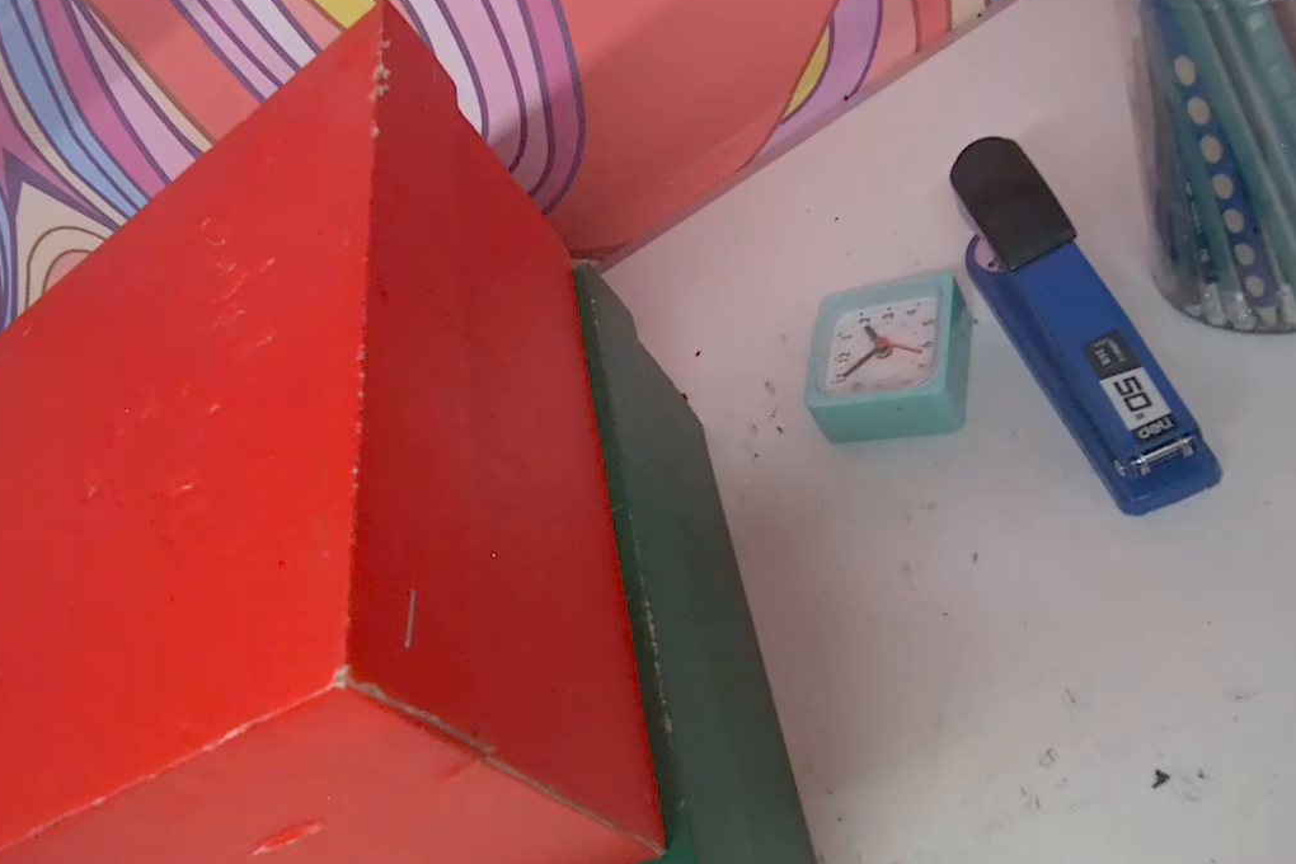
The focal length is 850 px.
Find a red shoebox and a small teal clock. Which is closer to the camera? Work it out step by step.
Red shoebox: at (201, 661), depth ≈ 17.0 cm
Small teal clock: at (887, 355), depth ≈ 37.8 cm
Depths: 17.0 < 37.8
Closer to the camera: red shoebox
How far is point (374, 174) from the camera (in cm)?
23.2
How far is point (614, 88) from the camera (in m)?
0.52
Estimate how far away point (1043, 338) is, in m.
0.33
